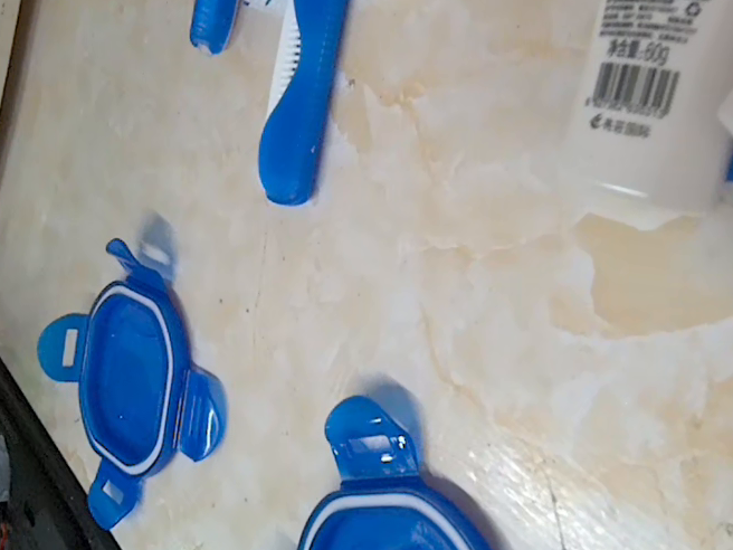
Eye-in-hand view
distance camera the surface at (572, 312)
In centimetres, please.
20.8 cm.
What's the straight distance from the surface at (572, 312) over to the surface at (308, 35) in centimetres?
13.3 cm.
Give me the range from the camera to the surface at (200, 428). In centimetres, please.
31.4 cm.
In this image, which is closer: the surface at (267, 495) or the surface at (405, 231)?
The surface at (405, 231).
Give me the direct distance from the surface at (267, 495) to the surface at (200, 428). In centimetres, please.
4.5 cm.
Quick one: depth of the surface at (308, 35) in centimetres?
26.8 cm.
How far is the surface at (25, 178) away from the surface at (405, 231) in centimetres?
29.6 cm.
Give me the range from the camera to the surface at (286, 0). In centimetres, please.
28.9 cm.
